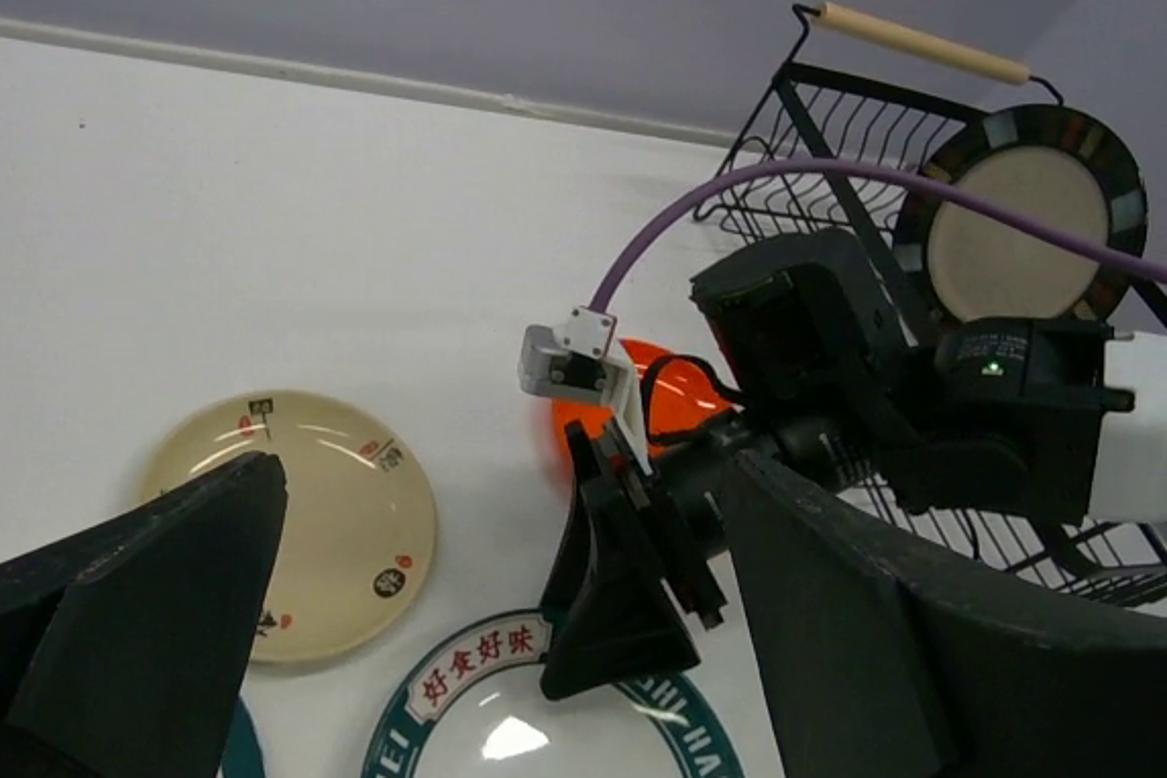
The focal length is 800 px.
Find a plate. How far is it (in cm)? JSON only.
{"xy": [357, 546], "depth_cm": 42.0}
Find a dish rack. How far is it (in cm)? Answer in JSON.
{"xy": [1086, 563], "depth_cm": 40.3}
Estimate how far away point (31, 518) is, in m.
0.370
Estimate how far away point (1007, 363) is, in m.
0.305
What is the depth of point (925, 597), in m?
0.078
